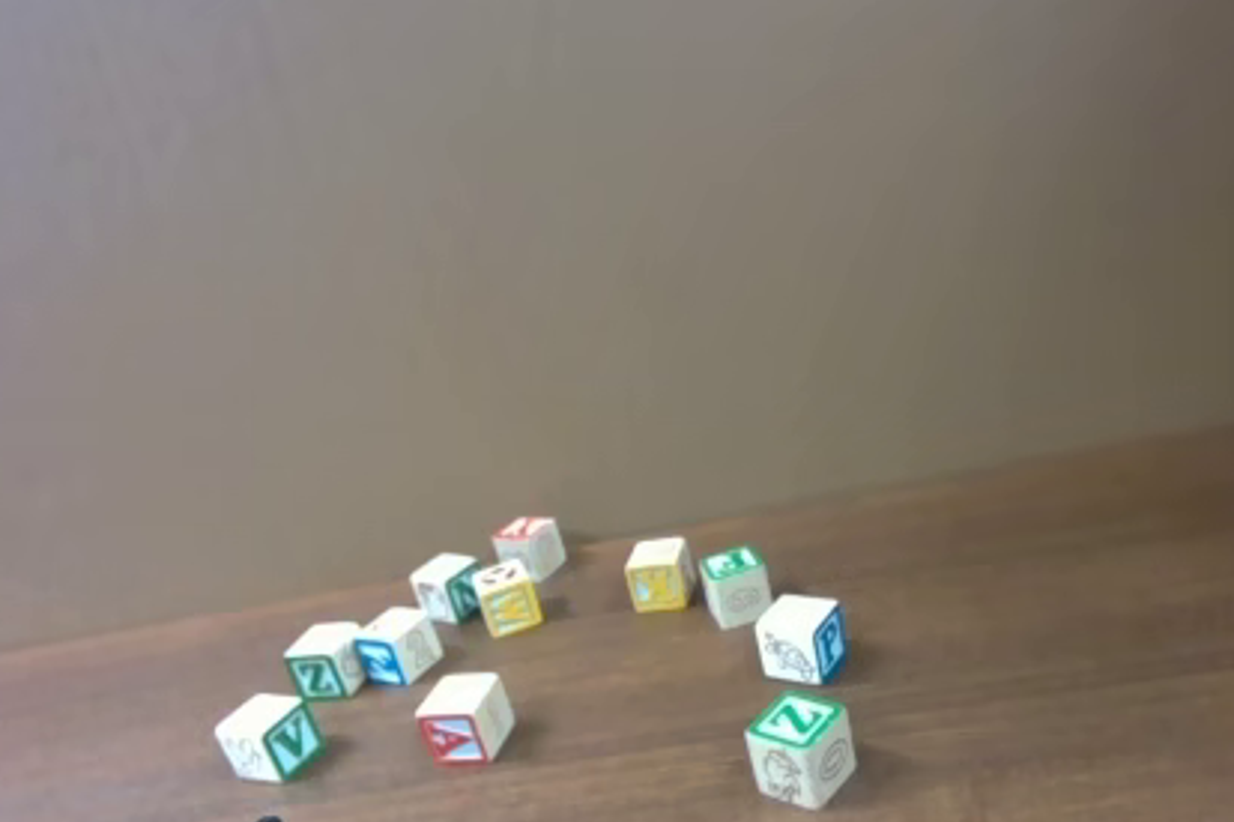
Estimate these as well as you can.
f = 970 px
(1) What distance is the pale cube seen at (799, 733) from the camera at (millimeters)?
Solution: 374mm, roughly.
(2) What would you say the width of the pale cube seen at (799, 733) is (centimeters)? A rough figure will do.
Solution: I'd say 4cm.
